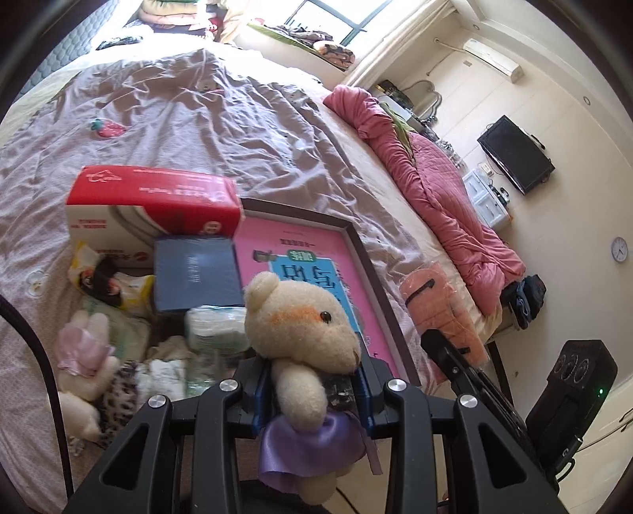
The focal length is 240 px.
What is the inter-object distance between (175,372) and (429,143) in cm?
139.8

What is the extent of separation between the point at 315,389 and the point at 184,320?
13.6 cm

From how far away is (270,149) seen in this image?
0.46m

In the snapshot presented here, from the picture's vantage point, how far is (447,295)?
0.17 metres

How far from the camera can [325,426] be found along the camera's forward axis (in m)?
0.08

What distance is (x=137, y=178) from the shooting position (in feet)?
0.55

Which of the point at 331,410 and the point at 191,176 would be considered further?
the point at 191,176

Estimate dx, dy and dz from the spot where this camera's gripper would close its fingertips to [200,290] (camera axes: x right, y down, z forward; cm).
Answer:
(-9.0, -2.4, 4.9)

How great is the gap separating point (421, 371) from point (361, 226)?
1.029ft

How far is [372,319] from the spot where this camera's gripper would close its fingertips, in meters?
0.26

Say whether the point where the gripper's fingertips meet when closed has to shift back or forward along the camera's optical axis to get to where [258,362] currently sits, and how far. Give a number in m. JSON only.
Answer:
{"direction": "back", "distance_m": 0.040}

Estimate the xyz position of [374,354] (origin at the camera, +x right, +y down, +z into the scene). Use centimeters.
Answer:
(8.6, 11.2, 32.9)

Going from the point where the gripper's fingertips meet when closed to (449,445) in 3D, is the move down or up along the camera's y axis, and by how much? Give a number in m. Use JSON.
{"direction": "down", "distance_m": 0.022}

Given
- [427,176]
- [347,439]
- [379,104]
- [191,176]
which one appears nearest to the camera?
[347,439]

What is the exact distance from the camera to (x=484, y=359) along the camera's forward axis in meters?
0.15

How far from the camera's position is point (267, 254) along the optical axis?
0.31 meters

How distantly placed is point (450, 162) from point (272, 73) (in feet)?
3.34

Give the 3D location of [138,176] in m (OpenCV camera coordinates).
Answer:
(-0.165, -0.094, 0.170)

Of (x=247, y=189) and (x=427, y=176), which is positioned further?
(x=427, y=176)

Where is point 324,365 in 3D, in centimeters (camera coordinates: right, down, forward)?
(0.4, 3.2, 8.3)

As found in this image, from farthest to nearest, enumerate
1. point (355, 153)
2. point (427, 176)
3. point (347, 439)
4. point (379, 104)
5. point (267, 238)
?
1. point (379, 104)
2. point (427, 176)
3. point (355, 153)
4. point (267, 238)
5. point (347, 439)

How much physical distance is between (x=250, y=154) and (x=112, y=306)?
0.37 m

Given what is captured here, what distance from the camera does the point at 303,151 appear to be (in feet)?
1.65

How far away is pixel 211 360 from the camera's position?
16.6 centimetres

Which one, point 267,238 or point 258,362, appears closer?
point 258,362

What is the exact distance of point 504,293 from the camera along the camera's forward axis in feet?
5.13

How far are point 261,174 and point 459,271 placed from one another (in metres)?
0.75
